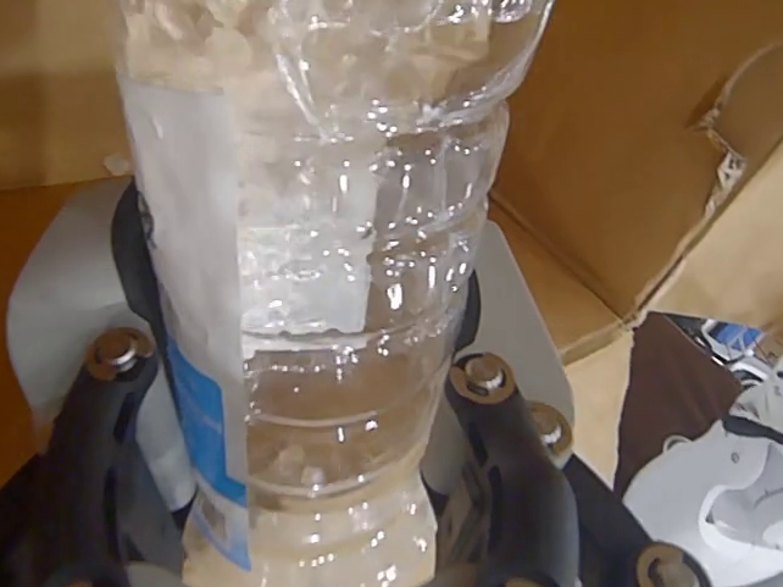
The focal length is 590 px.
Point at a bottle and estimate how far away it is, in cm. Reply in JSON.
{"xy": [317, 14], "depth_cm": 6.7}
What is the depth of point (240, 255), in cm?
8.1
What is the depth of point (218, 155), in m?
0.075
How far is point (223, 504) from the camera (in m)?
0.101
